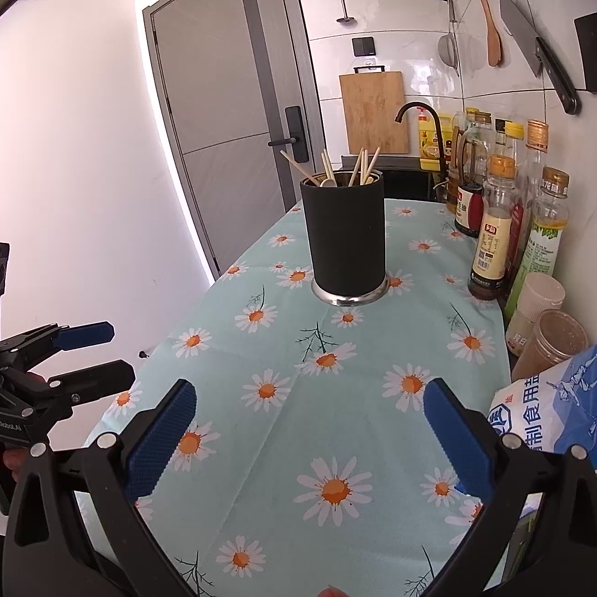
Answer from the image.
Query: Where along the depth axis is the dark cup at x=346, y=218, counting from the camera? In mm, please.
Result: 321 millimetres.
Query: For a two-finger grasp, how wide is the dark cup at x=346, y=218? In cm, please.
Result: Close to 10.1 centimetres.
